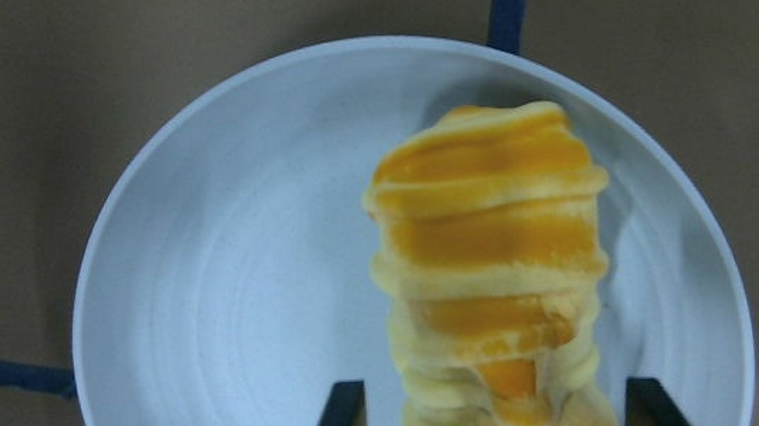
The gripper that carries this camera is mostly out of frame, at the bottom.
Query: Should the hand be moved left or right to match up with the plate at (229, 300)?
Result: left
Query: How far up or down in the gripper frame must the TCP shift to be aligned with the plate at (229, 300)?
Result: up: 1.1 centimeters
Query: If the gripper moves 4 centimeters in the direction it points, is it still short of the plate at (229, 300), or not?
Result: yes
